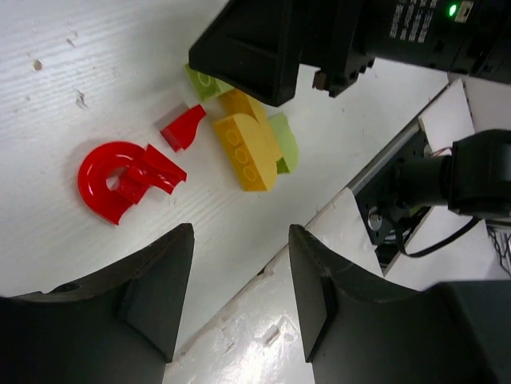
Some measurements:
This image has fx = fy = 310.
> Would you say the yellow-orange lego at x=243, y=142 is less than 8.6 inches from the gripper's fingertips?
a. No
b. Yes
b
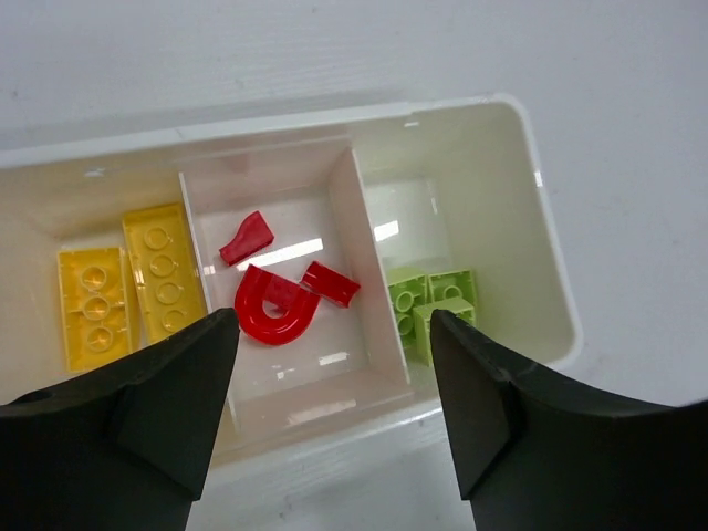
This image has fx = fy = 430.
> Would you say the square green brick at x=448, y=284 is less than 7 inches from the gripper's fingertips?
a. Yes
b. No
a
